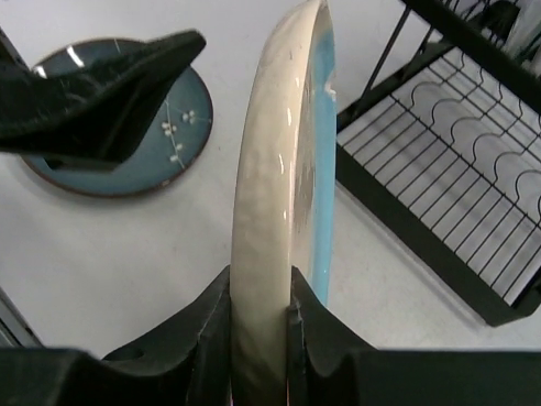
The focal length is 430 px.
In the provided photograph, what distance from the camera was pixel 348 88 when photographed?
58.1cm

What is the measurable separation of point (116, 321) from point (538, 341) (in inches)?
17.87

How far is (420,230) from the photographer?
1.416 feet

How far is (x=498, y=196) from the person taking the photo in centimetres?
53.5

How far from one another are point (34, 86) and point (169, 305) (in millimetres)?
294

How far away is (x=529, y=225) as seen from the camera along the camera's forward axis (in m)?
0.52

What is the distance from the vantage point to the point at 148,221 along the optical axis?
46.1 cm

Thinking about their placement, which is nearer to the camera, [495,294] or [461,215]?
[495,294]

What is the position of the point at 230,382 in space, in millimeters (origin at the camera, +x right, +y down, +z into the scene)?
(-10, 45, 106)

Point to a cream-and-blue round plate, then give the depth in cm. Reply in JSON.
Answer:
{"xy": [278, 167], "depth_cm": 11.3}

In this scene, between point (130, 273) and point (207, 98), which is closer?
point (130, 273)

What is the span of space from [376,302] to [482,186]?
0.22 metres

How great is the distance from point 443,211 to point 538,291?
0.447ft

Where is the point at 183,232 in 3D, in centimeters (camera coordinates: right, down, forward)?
(-9.3, 3.2, 46.1)

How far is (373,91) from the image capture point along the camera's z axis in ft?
1.69

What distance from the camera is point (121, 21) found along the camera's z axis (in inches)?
22.73

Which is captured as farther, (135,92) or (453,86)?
(453,86)

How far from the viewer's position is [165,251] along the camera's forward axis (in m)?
0.45
